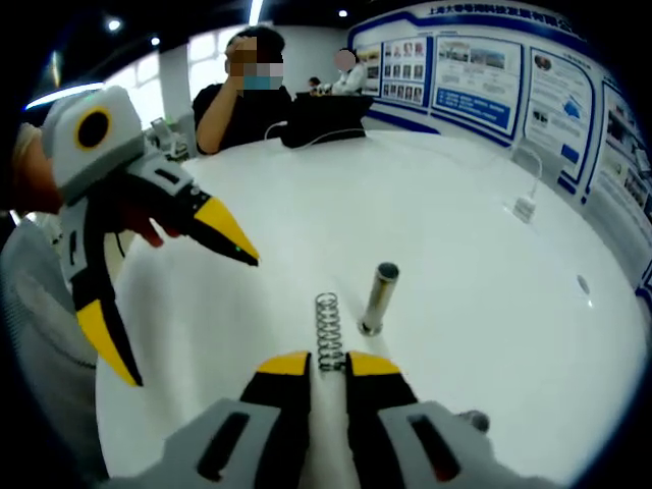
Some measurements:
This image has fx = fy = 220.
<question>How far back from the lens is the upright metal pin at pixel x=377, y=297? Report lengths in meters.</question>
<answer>The depth is 0.107 meters.</answer>
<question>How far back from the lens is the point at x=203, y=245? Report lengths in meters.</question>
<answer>The depth is 0.119 meters.</answer>
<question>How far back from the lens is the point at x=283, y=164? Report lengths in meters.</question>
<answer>The depth is 0.361 meters.</answer>
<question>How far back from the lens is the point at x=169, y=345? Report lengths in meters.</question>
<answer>The depth is 0.116 meters.</answer>
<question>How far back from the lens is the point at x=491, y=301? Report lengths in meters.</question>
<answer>The depth is 0.147 meters.</answer>
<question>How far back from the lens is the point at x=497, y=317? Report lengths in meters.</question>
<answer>The depth is 0.134 meters.</answer>
